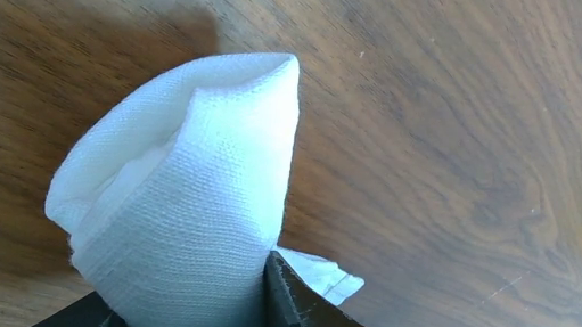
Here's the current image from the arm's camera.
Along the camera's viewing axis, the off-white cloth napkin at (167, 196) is 3.8 inches out.
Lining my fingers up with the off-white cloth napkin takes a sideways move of 0.3 inches left.
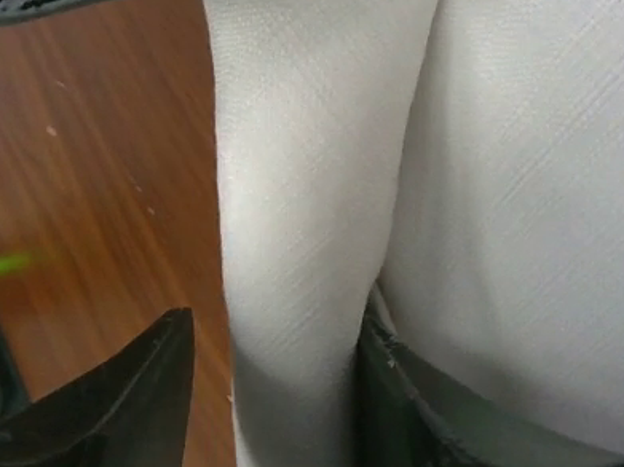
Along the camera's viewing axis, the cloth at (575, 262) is 4.2 inches out.
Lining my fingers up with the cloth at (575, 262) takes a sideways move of 2.1 inches right.
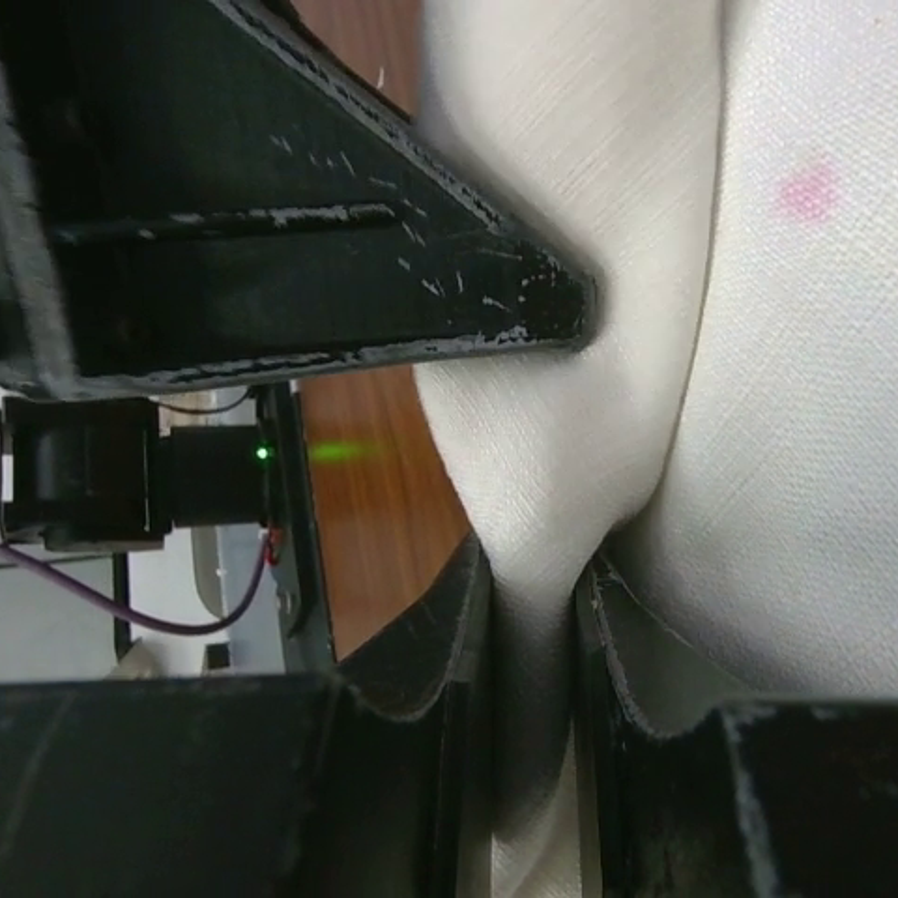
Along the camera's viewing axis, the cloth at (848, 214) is 3.7 inches out.
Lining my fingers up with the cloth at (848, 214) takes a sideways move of 1.6 inches right.
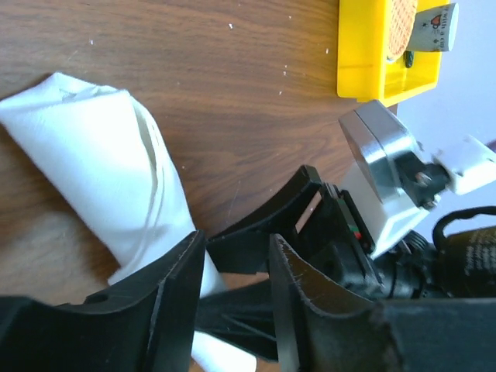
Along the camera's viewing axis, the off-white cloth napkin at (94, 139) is 5.3 inches out.
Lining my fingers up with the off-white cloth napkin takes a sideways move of 2.5 inches left.
